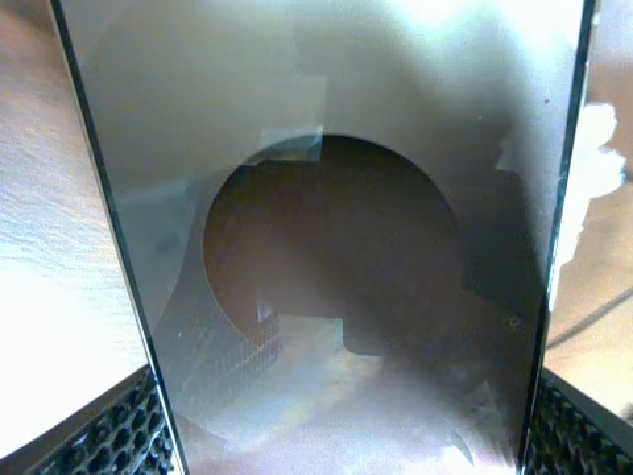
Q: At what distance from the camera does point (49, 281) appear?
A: 18.1 centimeters
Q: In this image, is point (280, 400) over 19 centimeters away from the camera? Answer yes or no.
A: no
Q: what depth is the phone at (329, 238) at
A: 7.5 centimeters
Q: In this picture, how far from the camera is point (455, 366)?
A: 8.0 centimeters
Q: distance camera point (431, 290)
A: 7.5 centimeters
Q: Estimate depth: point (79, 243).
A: 18.4 centimeters
